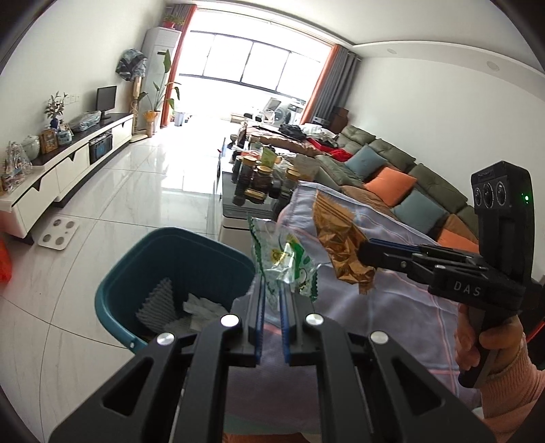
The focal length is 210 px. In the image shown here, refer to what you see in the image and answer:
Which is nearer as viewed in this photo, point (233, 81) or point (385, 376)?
point (385, 376)

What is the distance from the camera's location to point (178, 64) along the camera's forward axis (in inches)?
91.47

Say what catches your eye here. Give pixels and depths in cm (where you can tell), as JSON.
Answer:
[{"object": "teal trash bin", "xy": [116, 290], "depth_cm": 20.5}, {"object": "crinkly clear-and-green wrapper", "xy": [284, 261]}]

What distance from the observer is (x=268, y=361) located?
0.461ft

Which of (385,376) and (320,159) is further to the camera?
(320,159)

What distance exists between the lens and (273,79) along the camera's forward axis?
395.0cm

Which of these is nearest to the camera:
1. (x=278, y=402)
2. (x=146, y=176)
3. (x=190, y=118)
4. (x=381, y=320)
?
(x=278, y=402)

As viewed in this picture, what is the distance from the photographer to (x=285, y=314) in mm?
85

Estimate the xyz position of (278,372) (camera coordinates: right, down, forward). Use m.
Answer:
(0.004, 0.114, 0.135)

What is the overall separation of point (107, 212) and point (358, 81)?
13.354 ft

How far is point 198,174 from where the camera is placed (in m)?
1.955

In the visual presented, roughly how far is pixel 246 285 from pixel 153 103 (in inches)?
125.30

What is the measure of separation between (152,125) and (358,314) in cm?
324.2

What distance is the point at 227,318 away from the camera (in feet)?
0.264

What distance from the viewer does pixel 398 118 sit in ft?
7.080

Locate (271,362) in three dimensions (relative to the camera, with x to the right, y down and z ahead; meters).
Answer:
(-0.002, 0.107, 0.140)

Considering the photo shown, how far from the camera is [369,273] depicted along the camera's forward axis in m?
0.161

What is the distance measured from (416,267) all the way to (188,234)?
0.306 meters
